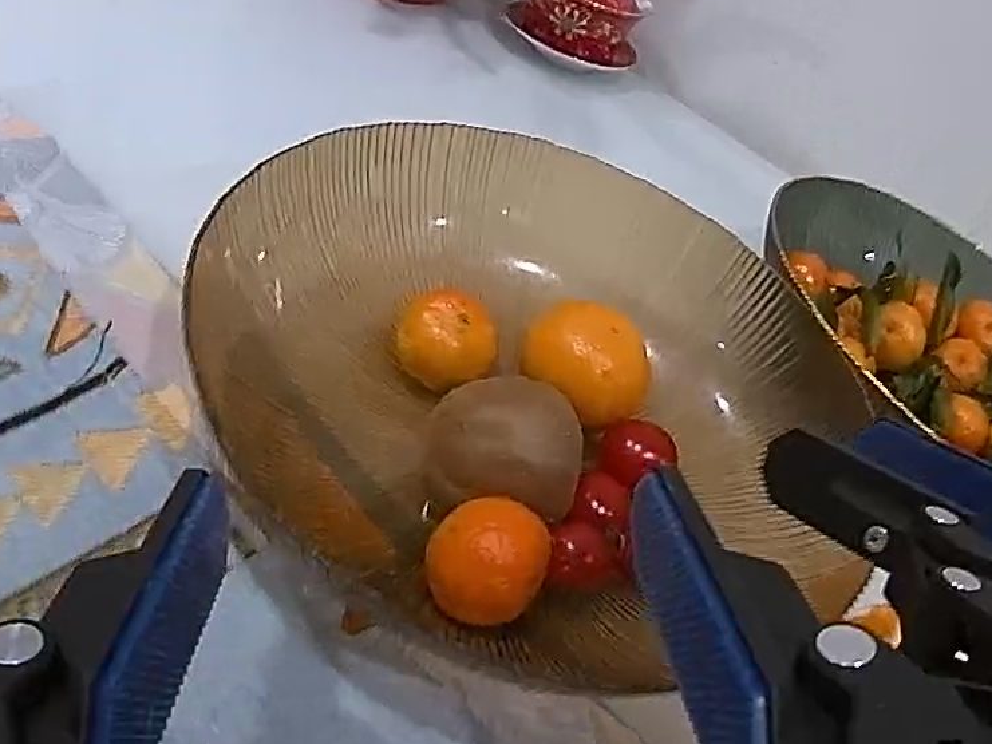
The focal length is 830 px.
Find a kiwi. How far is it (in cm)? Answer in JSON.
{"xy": [502, 434], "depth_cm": 27.5}
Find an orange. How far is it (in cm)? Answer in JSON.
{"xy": [487, 560], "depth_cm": 23.9}
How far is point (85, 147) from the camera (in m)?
0.40
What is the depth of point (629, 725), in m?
0.23
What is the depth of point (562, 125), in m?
0.59
